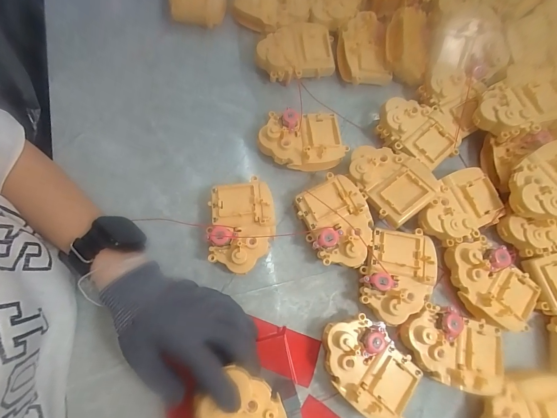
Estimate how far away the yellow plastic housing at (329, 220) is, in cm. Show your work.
Edges: (328, 172), (328, 265)
True size ~ 10.5 cm
Size in pixels = 265 - 172 = 93 px
Focal length ~ 290 px
Distance from the camera = focal length * true size / size in pixels = 290 * 10.5 / 93 = 32.7 cm
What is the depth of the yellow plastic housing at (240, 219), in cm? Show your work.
Edges: (240, 183), (240, 274)
True size ~ 10.0 cm
Size in pixels = 274 - 183 = 91 px
Distance from the camera = focal length * true size / size in pixels = 290 * 10.0 / 91 = 31.9 cm
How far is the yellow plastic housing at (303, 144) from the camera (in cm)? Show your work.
Edges: (257, 138), (348, 148)
True size ~ 11.1 cm
Size in pixels = sqrt((348 - 257)**2 + (148 - 138)**2) = 92 px
Distance from the camera = focal length * true size / size in pixels = 290 * 11.1 / 92 = 35.0 cm
